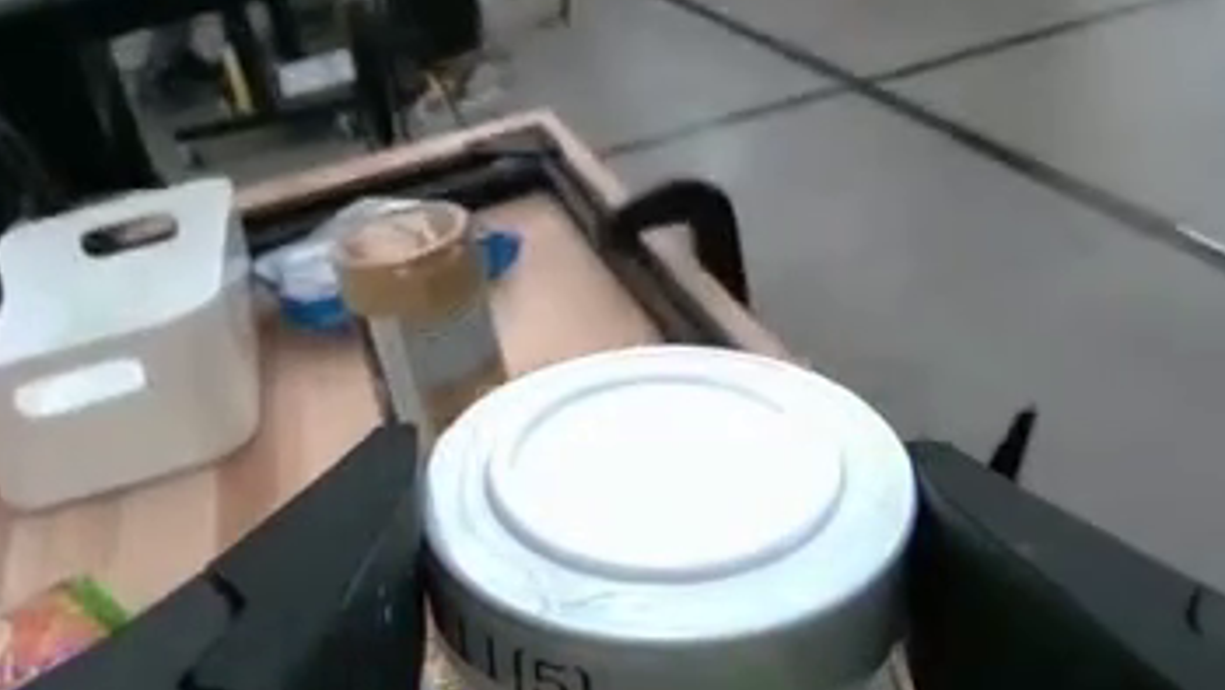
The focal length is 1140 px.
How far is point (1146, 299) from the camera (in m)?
2.06
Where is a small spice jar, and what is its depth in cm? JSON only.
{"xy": [663, 597], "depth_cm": 8.7}
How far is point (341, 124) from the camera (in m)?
3.58
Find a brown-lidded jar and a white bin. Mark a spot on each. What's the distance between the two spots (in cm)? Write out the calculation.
Brown-lidded jar: at (418, 309), depth ≈ 45.2 cm
White bin: at (110, 341), depth ≈ 50.7 cm
Offset in the image plane ≈ 14.6 cm
Depth offset = 50.7 - 45.2 = 5.5 cm
Total distance = √(offset in the image plane² + depth offset²) = √(14.6² + 5.5²) = 15.6 cm
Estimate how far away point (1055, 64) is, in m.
3.14
